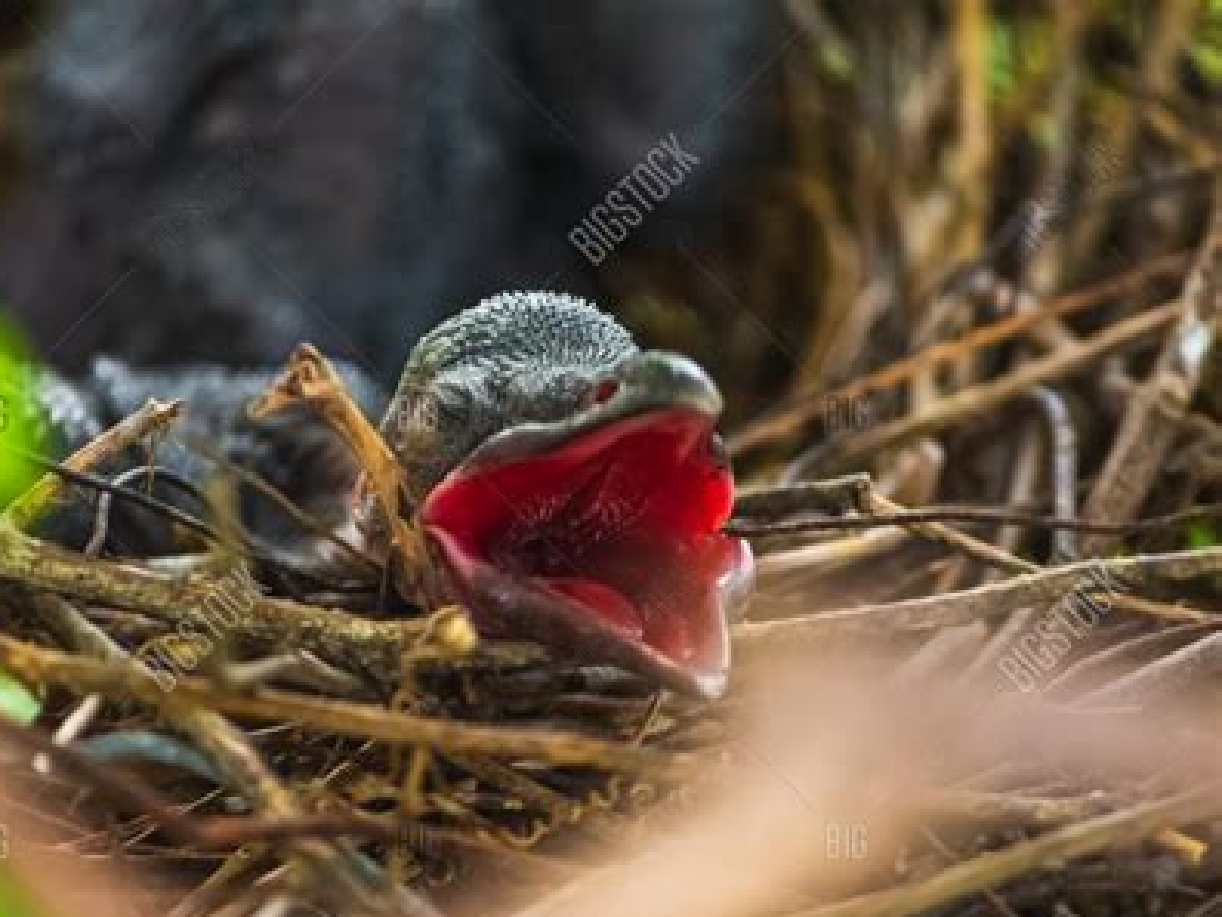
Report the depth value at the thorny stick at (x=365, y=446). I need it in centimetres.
Its depth is about 31.3 cm.
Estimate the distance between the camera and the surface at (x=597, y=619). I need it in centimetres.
About 28.8 cm.
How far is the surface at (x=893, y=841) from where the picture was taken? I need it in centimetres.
29.4 cm from the camera.
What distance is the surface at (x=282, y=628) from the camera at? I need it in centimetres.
It's about 29.6 cm away.
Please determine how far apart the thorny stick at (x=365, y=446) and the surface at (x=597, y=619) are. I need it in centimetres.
Approximately 4.0 cm.
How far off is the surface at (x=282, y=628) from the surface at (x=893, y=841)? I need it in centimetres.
Close to 6.6 cm.
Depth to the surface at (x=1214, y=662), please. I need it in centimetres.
Somewhere near 30.8 cm.
